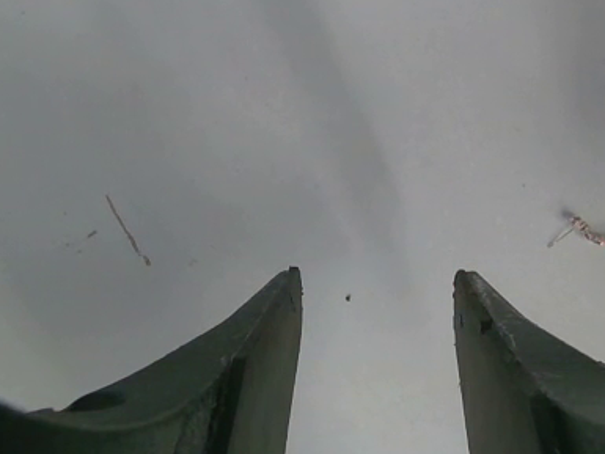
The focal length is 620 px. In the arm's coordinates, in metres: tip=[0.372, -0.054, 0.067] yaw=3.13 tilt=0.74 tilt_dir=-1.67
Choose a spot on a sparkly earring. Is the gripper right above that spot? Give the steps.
Sparkly earring: pixel (596, 237)
Going straight down, the gripper lands at: (363, 242)
Gap right in the picture ≈ 0.081 m
Gap up in the picture ≈ 0.000 m
Picture right, in the arm's axes = (cos(yaw), sin(yaw)) = (cos(3.13), sin(3.13)) = (-1.000, 0.012)
Picture up, in the arm's axes = (-sin(yaw), cos(yaw)) = (-0.012, -1.000)
Move = gap right × picture right + gap up × picture up = 0.081 × (-1.000, 0.012) + 0.000 × (-0.012, -1.000) = (-0.081, 0.001) m
Goal = tip + move = (0.372, -0.054) + (-0.081, 0.001) = (0.291, -0.053) m
Length of the move = √((-0.081)² + 0.001²) = 0.081 m
Lined up (within 0.02 m)? 0.081 ≥ 0.02, so no
